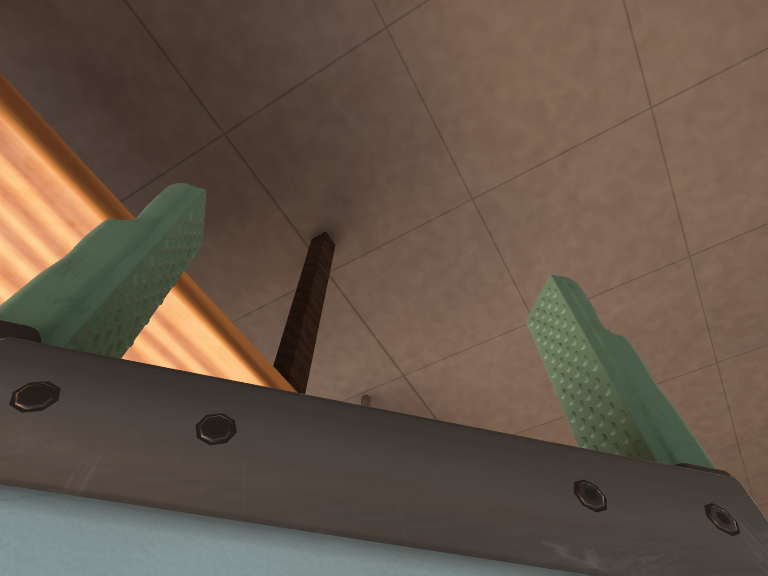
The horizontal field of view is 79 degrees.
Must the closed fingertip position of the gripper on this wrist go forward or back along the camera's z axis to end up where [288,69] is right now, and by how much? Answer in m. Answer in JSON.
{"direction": "forward", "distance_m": 1.014}

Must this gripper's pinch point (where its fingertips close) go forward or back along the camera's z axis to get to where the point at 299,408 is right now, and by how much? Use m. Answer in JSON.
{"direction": "back", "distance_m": 0.089}

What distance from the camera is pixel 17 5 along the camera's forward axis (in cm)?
109.6

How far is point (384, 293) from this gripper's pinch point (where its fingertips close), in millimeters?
1371

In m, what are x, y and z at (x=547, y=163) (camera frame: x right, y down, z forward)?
(0.450, -0.343, 1.290)

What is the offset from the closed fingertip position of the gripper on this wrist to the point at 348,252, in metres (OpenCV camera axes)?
(-0.108, -0.100, 1.291)

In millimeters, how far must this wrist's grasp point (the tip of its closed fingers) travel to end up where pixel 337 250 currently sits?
1299

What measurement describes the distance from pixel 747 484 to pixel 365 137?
7.267 feet

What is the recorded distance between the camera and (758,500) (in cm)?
211.1

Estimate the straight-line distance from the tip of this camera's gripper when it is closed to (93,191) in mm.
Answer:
559

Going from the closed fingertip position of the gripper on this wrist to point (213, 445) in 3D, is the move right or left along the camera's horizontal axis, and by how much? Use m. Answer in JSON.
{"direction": "left", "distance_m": 0.019}

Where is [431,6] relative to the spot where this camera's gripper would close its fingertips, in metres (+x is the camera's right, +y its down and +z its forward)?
(0.112, -0.647, 0.940)

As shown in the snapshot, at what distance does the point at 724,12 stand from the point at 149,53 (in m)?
1.373

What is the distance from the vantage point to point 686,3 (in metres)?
1.086

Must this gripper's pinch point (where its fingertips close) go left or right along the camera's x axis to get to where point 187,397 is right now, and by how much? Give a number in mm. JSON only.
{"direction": "left", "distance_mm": 24}

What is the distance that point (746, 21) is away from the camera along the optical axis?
1.105m

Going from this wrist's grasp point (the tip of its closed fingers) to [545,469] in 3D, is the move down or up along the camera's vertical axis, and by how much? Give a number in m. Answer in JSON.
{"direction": "down", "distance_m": 0.035}

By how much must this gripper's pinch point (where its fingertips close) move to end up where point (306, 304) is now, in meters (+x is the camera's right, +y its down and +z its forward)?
(-0.177, 0.047, 0.926)

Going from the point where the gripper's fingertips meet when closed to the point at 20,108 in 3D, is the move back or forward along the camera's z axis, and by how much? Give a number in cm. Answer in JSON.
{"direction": "forward", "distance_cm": 37.5}

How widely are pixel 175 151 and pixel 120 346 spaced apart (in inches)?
52.81
